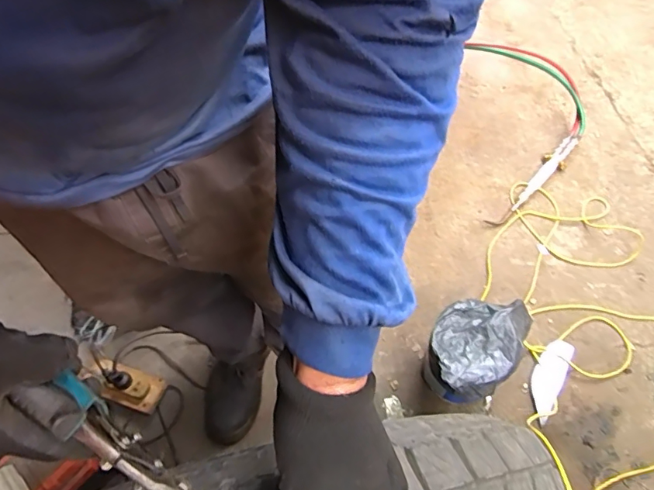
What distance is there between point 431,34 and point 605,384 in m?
1.097

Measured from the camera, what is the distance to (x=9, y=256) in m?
1.388

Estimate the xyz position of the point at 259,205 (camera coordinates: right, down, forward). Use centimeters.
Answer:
(-6.9, -4.1, 48.6)

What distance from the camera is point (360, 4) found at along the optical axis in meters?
0.244

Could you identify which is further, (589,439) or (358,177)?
(589,439)

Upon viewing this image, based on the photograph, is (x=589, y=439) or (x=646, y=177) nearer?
(x=589, y=439)

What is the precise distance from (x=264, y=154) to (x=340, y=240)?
8.32 inches

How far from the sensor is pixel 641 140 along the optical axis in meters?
1.435

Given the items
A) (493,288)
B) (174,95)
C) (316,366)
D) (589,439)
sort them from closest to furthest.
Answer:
(316,366) → (174,95) → (589,439) → (493,288)

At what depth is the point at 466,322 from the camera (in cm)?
96.0

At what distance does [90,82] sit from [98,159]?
10.4cm

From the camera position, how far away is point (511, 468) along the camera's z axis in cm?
44.1

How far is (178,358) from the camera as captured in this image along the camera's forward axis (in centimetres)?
116.6

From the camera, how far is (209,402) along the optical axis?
1.097 m

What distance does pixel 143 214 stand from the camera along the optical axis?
0.445m

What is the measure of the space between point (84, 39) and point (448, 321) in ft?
2.773

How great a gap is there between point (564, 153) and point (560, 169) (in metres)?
0.050

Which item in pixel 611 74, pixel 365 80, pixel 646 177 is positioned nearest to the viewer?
pixel 365 80

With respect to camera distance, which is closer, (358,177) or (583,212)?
(358,177)

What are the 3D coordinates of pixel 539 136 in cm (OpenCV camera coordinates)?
(66.4, -33.9, 145.0)

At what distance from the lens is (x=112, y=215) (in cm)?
43.4

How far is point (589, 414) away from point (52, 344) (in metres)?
1.102

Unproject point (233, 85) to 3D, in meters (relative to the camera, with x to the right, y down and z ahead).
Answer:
(-0.083, -0.141, 0.415)
